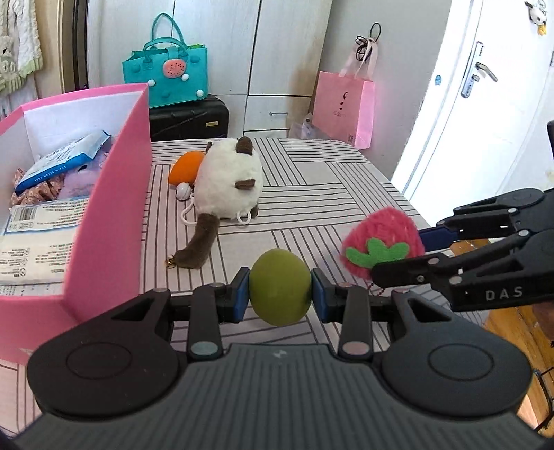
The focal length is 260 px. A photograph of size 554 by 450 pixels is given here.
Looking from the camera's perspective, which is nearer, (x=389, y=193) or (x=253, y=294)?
(x=253, y=294)

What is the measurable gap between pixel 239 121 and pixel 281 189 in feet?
3.14

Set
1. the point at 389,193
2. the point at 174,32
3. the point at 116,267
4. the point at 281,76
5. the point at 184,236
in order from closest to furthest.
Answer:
1. the point at 116,267
2. the point at 184,236
3. the point at 389,193
4. the point at 174,32
5. the point at 281,76

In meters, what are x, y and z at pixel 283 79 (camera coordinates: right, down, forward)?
(0.021, -0.634, 1.102)

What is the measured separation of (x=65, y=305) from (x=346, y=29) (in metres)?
1.26

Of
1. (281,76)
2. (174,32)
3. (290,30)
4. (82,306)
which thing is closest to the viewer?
(82,306)

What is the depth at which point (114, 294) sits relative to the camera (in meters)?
0.12

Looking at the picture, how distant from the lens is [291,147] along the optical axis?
1.387 ft

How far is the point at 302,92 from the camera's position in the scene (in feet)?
3.91

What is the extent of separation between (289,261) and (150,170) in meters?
0.26

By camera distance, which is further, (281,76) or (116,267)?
(281,76)

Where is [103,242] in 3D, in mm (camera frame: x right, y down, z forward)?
(-94, 16, 115)

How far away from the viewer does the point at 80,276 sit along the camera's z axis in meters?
0.08

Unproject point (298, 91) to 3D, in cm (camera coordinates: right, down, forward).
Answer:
(9.8, -60.4, 118.0)

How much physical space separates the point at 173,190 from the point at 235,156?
0.10 meters

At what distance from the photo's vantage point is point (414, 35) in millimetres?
600

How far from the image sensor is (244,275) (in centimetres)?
13.4

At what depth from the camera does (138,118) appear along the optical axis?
211mm

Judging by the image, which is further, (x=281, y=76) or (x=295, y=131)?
(x=295, y=131)

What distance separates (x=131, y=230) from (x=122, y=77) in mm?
962

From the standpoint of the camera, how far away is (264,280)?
0.429 ft

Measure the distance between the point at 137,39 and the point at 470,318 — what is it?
3.948 feet

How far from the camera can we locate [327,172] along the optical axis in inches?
14.97
